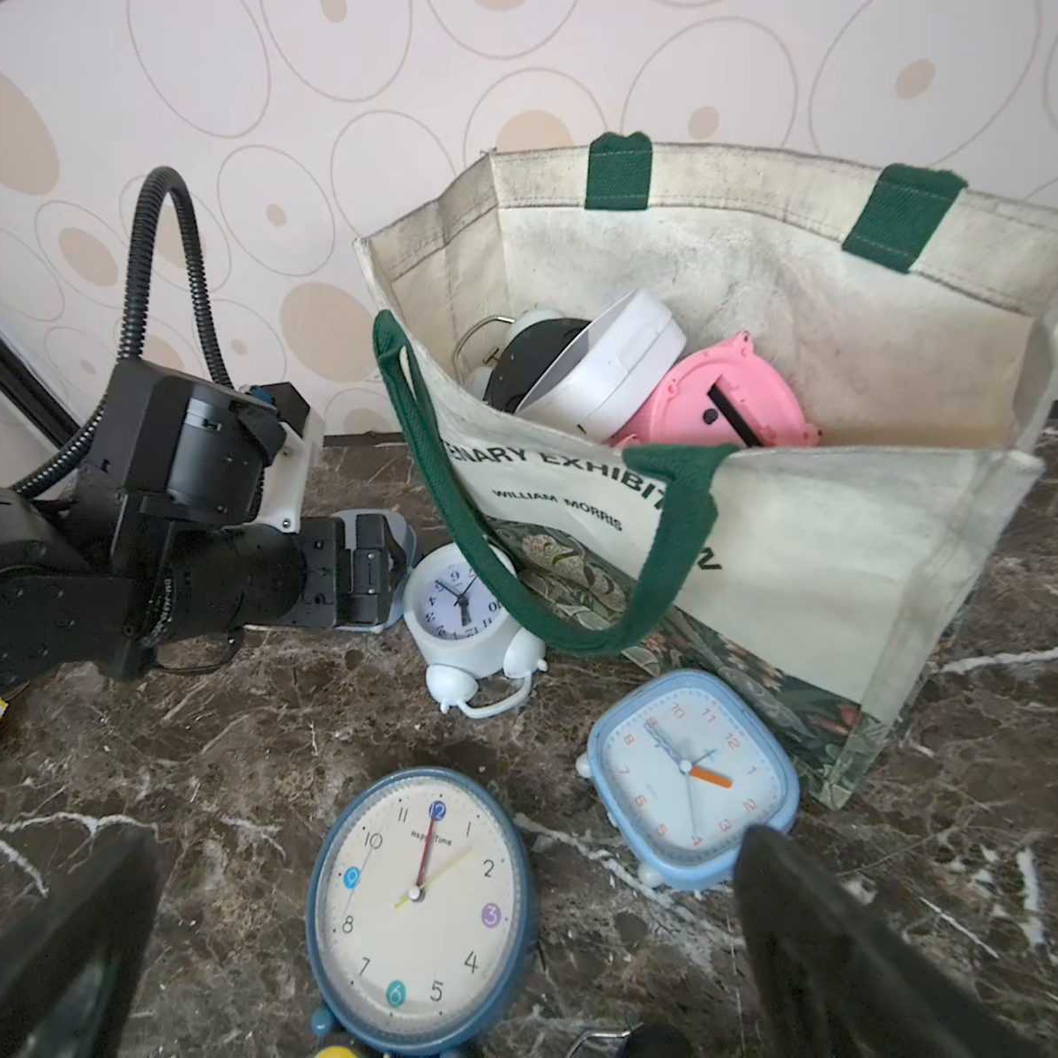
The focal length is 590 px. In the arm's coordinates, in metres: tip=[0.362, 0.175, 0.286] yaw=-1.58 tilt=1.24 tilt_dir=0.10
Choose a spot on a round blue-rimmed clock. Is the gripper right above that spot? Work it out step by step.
Round blue-rimmed clock: pixel (419, 905)
Going straight down, the gripper lands at: (608, 1039)
Error right in the picture ≈ -0.086 m
Error up in the picture ≈ 0.050 m
Picture right, in the arm's axes = (cos(yaw), sin(yaw)) = (cos(-1.58), sin(-1.58)) = (-0.009, -1.000)
Picture up, in the arm's axes = (-sin(yaw), cos(yaw)) = (1.000, -0.009)
Move = error right × picture right + error up × picture up = -0.086 × (-0.009, -1.000) + 0.050 × (1.000, -0.009) = (0.051, 0.086) m
Target = tip + move = (0.362, 0.175) + (0.051, 0.086) = (0.413, 0.261) m
Length of the move = √(0.051² + 0.086²) = 0.100 m
Lined up (within 0.02 m)? 0.100 ≥ 0.02, so no
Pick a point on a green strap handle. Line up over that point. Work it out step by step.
Green strap handle: pixel (677, 494)
Going straight down, the gripper lands at: (608, 1039)
Error right in the picture ≈ 0.064 m
Error up in the picture ≈ 0.116 m
Picture right, in the arm's axes = (cos(yaw), sin(yaw)) = (cos(-1.58), sin(-1.58)) = (-0.009, -1.000)
Picture up, in the arm's axes = (-sin(yaw), cos(yaw)) = (1.000, -0.009)
Move = error right × picture right + error up × picture up = 0.064 × (-0.009, -1.000) + 0.116 × (1.000, -0.009) = (0.115, -0.065) m
Target = tip + move = (0.362, 0.175) + (0.115, -0.065) = (0.477, 0.110) m
Length of the move = √(0.115² + (-0.065)²) = 0.132 m
Lined up to begin with (within 0.02 m)? 0.132 ≥ 0.02, so no
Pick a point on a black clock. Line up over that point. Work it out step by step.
Black clock: pixel (531, 366)
Going straight down, the gripper lands at: (608, 1039)
Error right in the picture ≈ 0.018 m (measured in the arm's xy plane; from this camera angle, the point appears left of the landing spot)
Error up in the picture ≈ 0.326 m
Picture right, in the arm's axes = (cos(yaw), sin(yaw)) = (cos(-1.58), sin(-1.58)) = (-0.009, -1.000)
Picture up, in the arm's axes = (-sin(yaw), cos(yaw)) = (1.000, -0.009)
Move = error right × picture right + error up × picture up = 0.018 × (-0.009, -1.000) + 0.326 × (1.000, -0.009) = (0.326, -0.021) m
Target = tip + move = (0.362, 0.175) + (0.326, -0.021) = (0.688, 0.154) m
Length of the move = √(0.326² + (-0.021)²) = 0.327 m
Lined up to begin with (within 0.02 m)? 0.327 ≥ 0.02, so no
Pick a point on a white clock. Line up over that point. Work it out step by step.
White clock: pixel (598, 366)
Going straight down, the gripper lands at: (608, 1039)
Error right in the picture ≈ 0.055 m
Error up in the picture ≈ 0.242 m
Picture right, in the arm's axes = (cos(yaw), sin(yaw)) = (cos(-1.58), sin(-1.58)) = (-0.009, -1.000)
Picture up, in the arm's axes = (-sin(yaw), cos(yaw)) = (1.000, -0.009)
Move = error right × picture right + error up × picture up = 0.055 × (-0.009, -1.000) + 0.242 × (1.000, -0.009) = (0.242, -0.057) m
Target = tip + move = (0.362, 0.175) + (0.242, -0.057) = (0.604, 0.118) m
Length of the move = √(0.242² + (-0.057)²) = 0.249 m
Lined up to begin with (within 0.02 m)? 0.249 ≥ 0.02, so no
